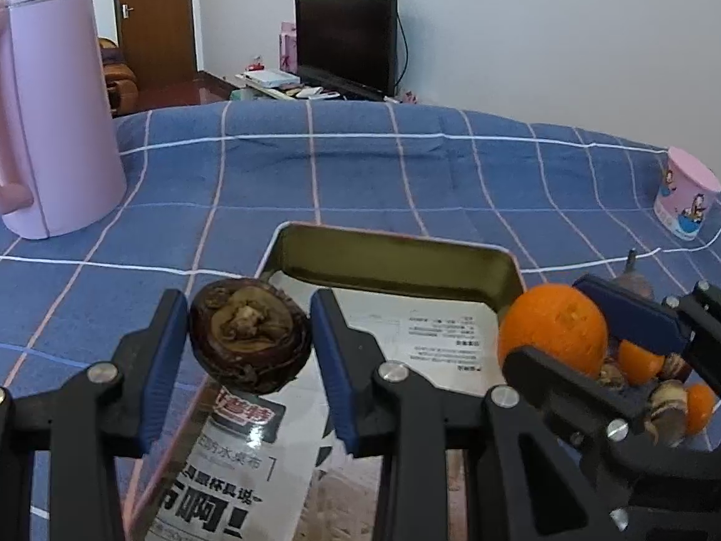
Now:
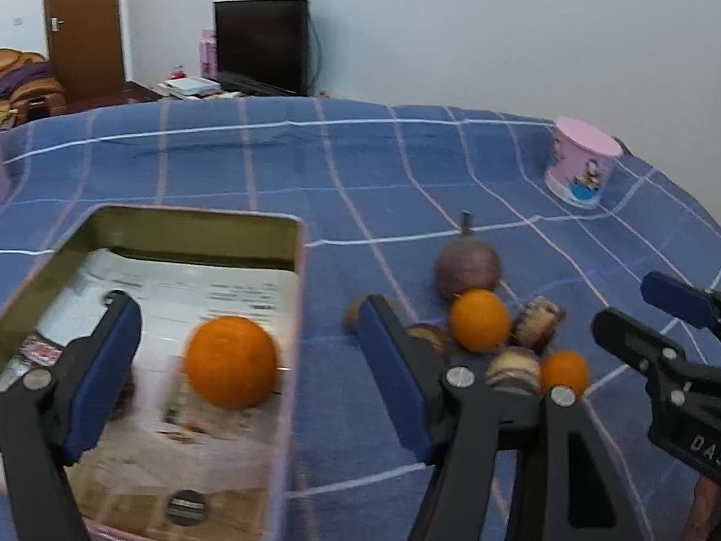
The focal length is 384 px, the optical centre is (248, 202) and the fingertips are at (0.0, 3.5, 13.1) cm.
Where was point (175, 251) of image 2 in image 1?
[362, 277]
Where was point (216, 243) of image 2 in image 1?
[412, 271]
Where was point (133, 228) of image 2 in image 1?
[319, 249]
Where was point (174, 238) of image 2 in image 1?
[365, 263]
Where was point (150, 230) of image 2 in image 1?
[337, 253]
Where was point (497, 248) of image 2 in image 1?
[652, 284]
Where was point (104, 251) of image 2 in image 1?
[280, 273]
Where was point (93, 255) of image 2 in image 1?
[270, 280]
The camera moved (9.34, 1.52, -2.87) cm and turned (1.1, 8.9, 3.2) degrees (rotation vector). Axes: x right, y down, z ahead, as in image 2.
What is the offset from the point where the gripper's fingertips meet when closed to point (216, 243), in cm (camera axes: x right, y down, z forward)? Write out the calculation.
Same point in image 1: (412, 271)
Lens distortion: too large to triangulate
Depth by eye ≈ 26.2 cm
Right of the camera = (x - centre x) × depth / focal length = (216 - 248) × 26.2 / 384 = -2.2 cm
Down from the camera = (y - centre y) × depth / focal length = (243 - 202) × 26.2 / 384 = 2.8 cm
From the fingertips = (right, down, depth) - fingertips = (-2.2, 2.8, 26.2) - (0.0, 3.5, 13.1) = (-2.2, -0.7, 13.1) cm
Would the fingertips close on that exact spot? no
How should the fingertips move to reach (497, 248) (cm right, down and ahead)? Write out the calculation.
Same point in image 1: (652, 284)
Lens distortion: too large to triangulate
Depth by eye ≈ 27.6 cm
Right of the camera ≈ 21.4 cm
Down from the camera ≈ 3.9 cm
From the fingertips = (right, down, depth) - fingertips = (21.4, 3.9, 27.6) - (0.0, 3.5, 13.1) = (21.4, 0.4, 14.5) cm
Would the fingertips close on that exact spot? no
